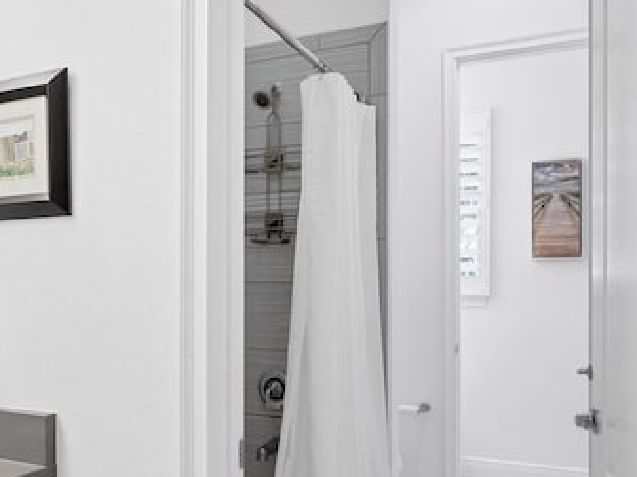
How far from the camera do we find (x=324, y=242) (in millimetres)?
2094

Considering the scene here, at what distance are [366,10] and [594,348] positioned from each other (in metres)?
1.67

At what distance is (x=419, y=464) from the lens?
3.49 metres

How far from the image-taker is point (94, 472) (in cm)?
130

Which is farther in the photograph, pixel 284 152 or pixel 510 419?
pixel 510 419

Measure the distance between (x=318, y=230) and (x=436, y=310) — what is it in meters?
1.65

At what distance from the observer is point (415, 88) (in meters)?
3.76

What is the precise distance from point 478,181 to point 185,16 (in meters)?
3.34

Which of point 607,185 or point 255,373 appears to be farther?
point 255,373

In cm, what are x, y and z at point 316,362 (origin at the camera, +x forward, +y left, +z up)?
(205, 1, -38)

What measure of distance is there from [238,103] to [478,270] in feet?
10.6

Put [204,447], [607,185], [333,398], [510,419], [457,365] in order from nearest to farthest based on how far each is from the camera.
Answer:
[204,447] → [607,185] → [333,398] → [457,365] → [510,419]

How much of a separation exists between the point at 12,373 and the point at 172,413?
1.35ft

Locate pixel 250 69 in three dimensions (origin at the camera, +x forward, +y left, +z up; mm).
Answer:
(2845, 293, 699)

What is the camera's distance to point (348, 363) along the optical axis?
207 cm

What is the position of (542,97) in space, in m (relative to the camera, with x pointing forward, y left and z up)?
(4.33, -1.31, 0.83)

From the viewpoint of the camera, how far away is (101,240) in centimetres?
133

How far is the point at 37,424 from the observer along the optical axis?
1326 mm

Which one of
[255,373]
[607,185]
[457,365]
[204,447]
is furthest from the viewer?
[457,365]

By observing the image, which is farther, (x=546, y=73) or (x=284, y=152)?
(x=546, y=73)

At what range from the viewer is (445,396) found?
11.4ft

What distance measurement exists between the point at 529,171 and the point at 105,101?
3416mm

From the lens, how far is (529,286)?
14.0ft
